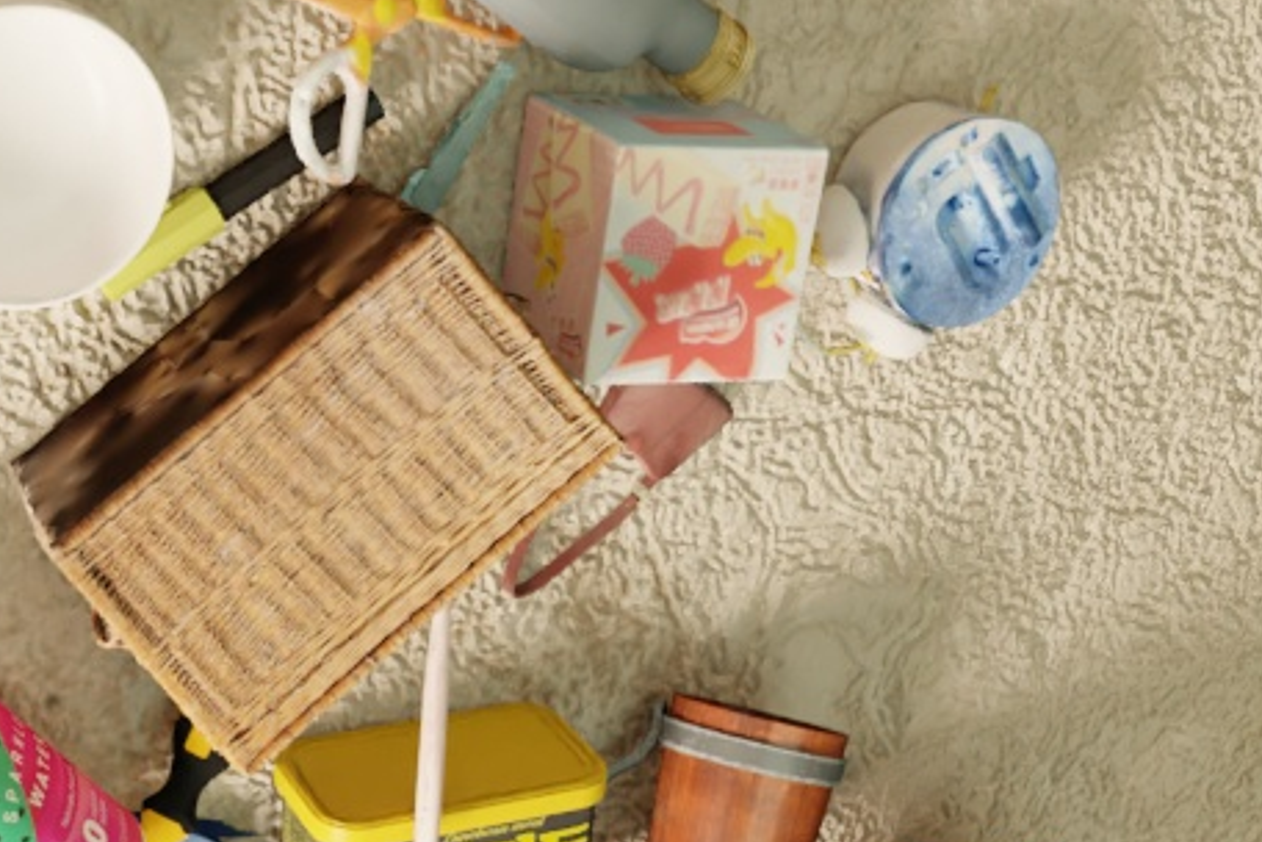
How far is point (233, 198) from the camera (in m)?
0.919
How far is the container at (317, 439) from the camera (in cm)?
92.4
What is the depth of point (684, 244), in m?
0.938
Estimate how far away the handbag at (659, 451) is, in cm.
105.0
